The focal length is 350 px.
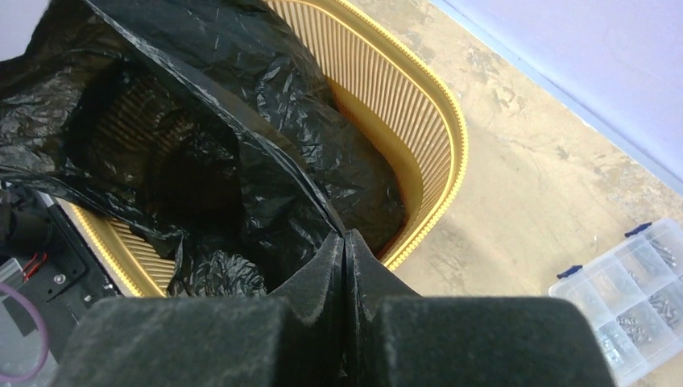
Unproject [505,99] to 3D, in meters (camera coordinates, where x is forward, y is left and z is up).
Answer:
(0.575, -0.260, 0.163)

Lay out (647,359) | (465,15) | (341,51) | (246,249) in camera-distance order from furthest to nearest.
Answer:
(465,15), (647,359), (341,51), (246,249)

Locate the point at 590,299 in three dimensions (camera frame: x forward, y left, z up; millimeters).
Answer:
(445, -312, -130)

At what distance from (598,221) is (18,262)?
0.861 meters

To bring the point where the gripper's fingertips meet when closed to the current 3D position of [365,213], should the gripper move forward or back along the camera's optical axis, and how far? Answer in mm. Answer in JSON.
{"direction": "forward", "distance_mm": 159}

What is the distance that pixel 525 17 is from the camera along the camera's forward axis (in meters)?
0.560

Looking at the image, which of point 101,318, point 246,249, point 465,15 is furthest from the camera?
point 465,15

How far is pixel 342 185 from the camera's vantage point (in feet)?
0.948

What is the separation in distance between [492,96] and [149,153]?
51.7 cm

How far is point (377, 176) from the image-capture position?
323 mm

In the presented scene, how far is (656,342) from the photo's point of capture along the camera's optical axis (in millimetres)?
428

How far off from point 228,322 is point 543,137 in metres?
0.622

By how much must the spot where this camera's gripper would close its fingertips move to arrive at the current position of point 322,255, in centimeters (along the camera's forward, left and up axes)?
(-3.9, 0.6, 0.8)

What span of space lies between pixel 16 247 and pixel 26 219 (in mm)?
40

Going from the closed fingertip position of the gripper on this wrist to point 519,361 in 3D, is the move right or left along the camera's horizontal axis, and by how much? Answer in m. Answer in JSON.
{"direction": "right", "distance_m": 0.017}

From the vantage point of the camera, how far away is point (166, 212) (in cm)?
25.9

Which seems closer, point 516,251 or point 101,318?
point 101,318

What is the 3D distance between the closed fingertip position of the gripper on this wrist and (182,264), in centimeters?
12.2

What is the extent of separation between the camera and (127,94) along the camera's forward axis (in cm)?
25.4

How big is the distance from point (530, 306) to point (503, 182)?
1.800 feet

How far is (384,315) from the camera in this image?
0.034m

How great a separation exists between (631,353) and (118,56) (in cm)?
61.6

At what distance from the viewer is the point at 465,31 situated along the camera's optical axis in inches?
24.26

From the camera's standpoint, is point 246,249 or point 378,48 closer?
point 246,249

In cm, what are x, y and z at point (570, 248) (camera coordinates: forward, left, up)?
(50.3, -32.3, -7.3)

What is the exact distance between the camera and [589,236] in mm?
507
